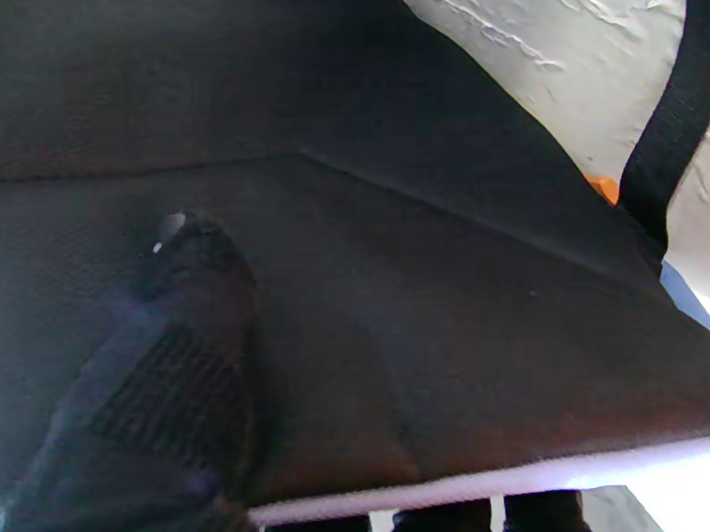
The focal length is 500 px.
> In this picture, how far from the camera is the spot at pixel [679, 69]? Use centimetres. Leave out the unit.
16.2
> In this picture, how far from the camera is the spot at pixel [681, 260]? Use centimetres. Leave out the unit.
20.0
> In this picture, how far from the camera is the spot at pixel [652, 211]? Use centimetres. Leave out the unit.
19.4
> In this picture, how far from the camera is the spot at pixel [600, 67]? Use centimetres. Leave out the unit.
18.9
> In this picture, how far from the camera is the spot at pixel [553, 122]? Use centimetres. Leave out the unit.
22.3
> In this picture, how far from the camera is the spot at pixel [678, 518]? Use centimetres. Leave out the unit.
32.6
